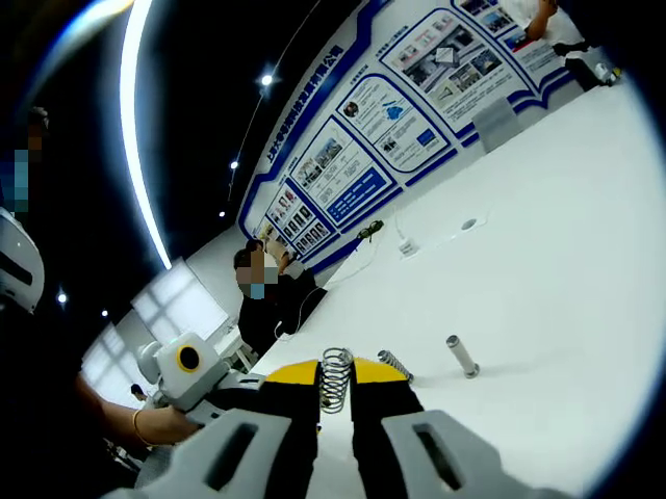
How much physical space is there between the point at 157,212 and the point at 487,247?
3.982m

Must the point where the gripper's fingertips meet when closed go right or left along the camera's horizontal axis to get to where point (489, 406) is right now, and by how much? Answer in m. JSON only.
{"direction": "right", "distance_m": 0.126}

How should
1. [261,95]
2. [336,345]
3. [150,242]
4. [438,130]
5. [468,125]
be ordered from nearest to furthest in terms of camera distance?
[336,345], [468,125], [438,130], [261,95], [150,242]

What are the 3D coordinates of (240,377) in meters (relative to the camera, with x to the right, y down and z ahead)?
(-0.100, 0.127, 0.188)

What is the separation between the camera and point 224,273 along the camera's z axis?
440.8 cm

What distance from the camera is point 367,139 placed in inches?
82.28

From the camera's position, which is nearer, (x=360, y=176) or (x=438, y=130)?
(x=438, y=130)

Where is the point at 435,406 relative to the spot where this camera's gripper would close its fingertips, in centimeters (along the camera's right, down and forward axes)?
(9.4, 8.7, 3.8)

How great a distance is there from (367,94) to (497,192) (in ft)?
6.518

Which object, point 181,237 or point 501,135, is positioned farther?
point 181,237

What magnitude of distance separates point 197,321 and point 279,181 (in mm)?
3278

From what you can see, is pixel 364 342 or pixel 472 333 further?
pixel 364 342

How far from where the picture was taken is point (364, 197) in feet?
8.566

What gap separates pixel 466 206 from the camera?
1.652 ft

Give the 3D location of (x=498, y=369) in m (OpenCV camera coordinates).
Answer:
(0.151, 0.105, 0.142)

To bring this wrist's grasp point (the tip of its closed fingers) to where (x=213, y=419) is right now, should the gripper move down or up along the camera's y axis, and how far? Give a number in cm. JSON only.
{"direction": "down", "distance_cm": 7.3}

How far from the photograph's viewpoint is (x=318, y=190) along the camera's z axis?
2.916m

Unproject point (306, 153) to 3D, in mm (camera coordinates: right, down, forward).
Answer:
(-396, -1354, 2611)

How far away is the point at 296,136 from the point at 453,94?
196.6cm

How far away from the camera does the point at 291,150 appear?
2689 mm

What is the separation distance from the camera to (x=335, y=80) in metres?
1.768

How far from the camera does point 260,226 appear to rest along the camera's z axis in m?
4.262

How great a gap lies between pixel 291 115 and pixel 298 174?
0.857 m

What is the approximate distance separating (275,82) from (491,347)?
308.4 cm

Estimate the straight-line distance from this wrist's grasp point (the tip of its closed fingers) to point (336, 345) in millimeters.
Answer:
333

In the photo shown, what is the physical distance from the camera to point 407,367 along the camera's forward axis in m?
0.243

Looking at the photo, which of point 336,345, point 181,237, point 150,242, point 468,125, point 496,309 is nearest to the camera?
point 496,309
